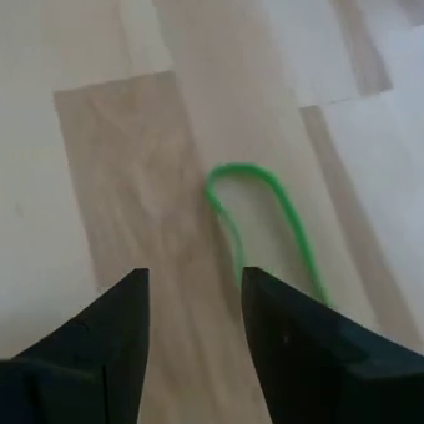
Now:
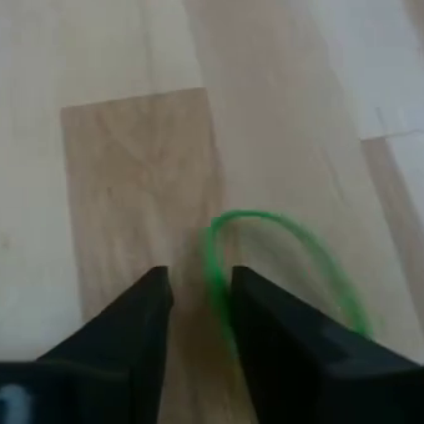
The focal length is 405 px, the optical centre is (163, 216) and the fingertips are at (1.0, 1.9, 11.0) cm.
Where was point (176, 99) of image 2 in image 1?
[150, 81]
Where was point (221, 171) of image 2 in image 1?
[193, 140]
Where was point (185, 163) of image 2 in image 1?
[163, 135]
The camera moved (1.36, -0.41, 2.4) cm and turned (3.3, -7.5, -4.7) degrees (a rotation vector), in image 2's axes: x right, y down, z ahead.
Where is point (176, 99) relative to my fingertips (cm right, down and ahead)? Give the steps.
In image 1: (150, 81)
Lens distortion: small
Without the rotation = (150, 81) rotated by (-3.3, 7.5, 4.7) degrees = (213, 107)
Disparity in x = 213 - 176 = 37 px
Pixels from centre = 213 - 163 = 50 px
Depth = (focal length · move right - pixels from centre · move ahead) / disparity = (405 · 1.36 - 50 · 2.4) / 37 = (550.8 - 120) / 37 = 430.8 / 37 = 11.6 cm
Right of the camera = (x - centre x) · depth / focal length = (176 - 163) · 11.6 / 405 = 0.4 cm
Down from the camera = (y - centre y) · depth / focal length = (99 - 216) · 11.6 / 405 = -3.4 cm
From the fingertips = (right, down, depth) - fingertips = (0.4, -3.4, 11.6) - (1.0, 1.9, 11.0) = (-0.6, -5.3, 0.6) cm
Between the fingers? no
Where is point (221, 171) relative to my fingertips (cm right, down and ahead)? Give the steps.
In image 1: (193, 140)
Lens distortion: small
Without the rotation = (193, 140) rotated by (-3.3, 7.5, 4.7) degrees = (252, 168)
Disparity in x = 252 - 221 = 31 px
Pixels from centre = 252 - 163 = 89 px
Depth = (focal length · move right - pixels from centre · move ahead) / disparity = (405 · 1.36 - 89 · 2.4) / 31 = (550.8 - 213.6) / 31 = 337.2 / 31 = 10.9 cm
Right of the camera = (x - centre x) · depth / focal length = (221 - 163) · 10.9 / 405 = 1.6 cm
Down from the camera = (y - centre y) · depth / focal length = (171 - 216) · 10.9 / 405 = -1.2 cm
From the fingertips = (right, down, depth) - fingertips = (1.6, -1.2, 10.9) - (1.0, 1.9, 11.0) = (0.6, -3.1, -0.1) cm
Between the fingers? no
